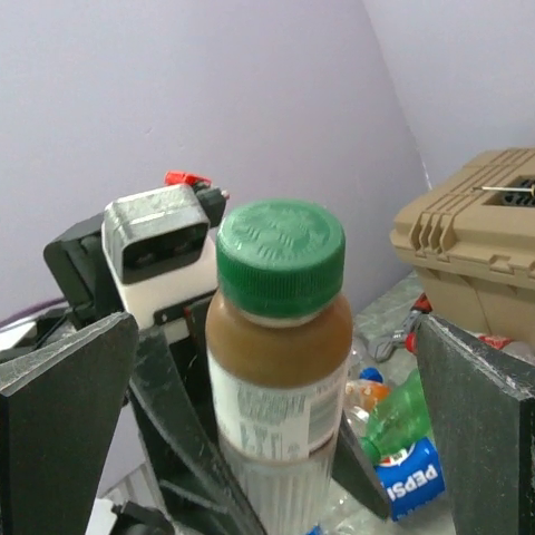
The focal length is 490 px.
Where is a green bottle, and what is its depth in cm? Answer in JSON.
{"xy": [399, 418], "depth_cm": 56.1}
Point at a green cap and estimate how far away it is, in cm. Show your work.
Position in the image: (281, 236)
Edge pixels: (216, 259), (343, 259)
Size in the image = 343 − 216 = 127 px
Physical size ≈ 3.8 cm
Distance = focal length × physical size ÷ size in the image = 490 × 3.8 ÷ 127 = 14.7 cm
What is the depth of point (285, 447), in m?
0.18
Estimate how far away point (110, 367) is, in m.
0.13
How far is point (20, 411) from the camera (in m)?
0.09
